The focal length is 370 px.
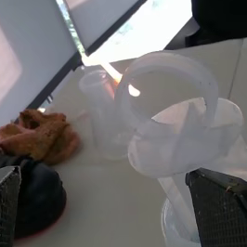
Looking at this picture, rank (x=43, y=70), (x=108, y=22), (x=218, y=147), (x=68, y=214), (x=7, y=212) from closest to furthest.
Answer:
(x=7, y=212) → (x=218, y=147) → (x=68, y=214) → (x=43, y=70) → (x=108, y=22)

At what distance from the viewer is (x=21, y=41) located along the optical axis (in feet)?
3.327

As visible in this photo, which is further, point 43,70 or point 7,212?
point 43,70

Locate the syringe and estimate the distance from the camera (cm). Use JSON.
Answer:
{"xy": [190, 149], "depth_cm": 11.9}

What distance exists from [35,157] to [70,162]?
0.198 feet

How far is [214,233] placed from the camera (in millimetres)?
91

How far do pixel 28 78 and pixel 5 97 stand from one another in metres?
0.107

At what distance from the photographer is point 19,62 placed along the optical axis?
3.292 ft

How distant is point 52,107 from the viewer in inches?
32.15

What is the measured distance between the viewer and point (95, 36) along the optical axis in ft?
4.292

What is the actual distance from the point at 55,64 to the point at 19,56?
0.496 feet

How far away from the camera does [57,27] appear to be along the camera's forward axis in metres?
1.155

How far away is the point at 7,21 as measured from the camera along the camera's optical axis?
3.170ft

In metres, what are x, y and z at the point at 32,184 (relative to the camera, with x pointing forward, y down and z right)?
(0.504, 0.086, -0.129)

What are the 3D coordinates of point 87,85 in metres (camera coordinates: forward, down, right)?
(0.540, -0.055, -0.053)

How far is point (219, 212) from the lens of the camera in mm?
87

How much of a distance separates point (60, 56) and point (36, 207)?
0.765 m

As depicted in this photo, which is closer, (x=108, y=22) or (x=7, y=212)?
(x=7, y=212)
